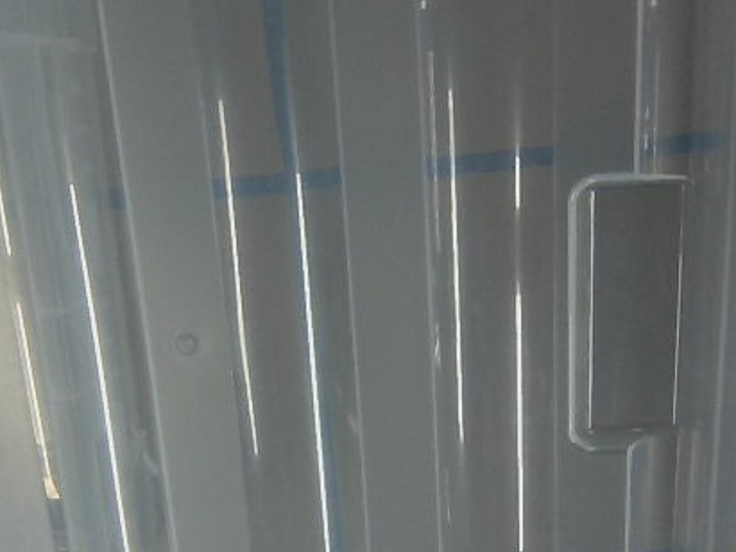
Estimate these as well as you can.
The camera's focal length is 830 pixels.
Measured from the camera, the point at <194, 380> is 17.4 in away.
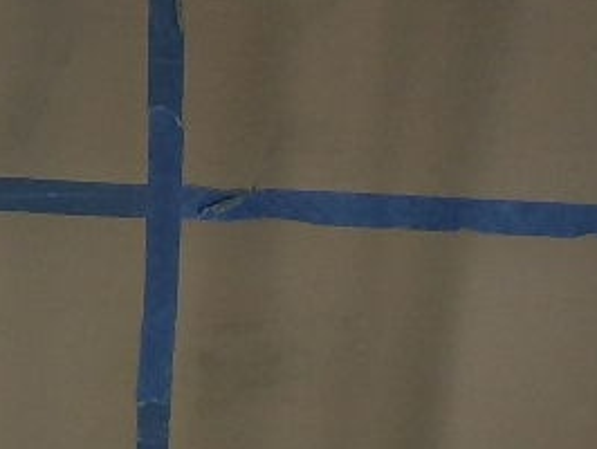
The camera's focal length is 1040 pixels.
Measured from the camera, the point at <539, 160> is 11.9 in away.
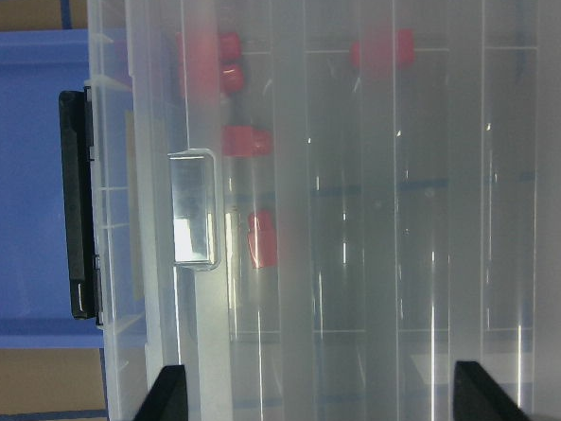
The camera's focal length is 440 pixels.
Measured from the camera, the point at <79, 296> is 13.5 in away.
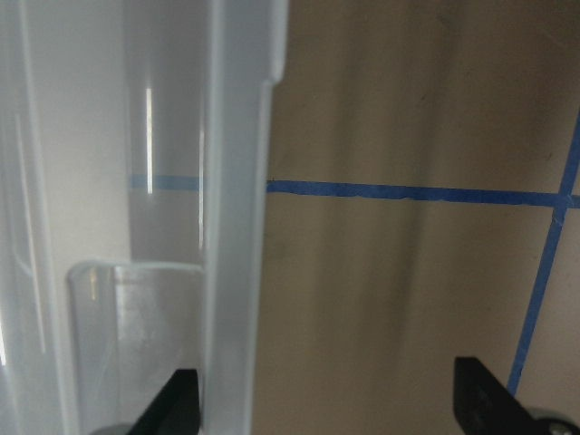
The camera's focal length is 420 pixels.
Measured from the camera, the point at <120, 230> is 11.9 in away.
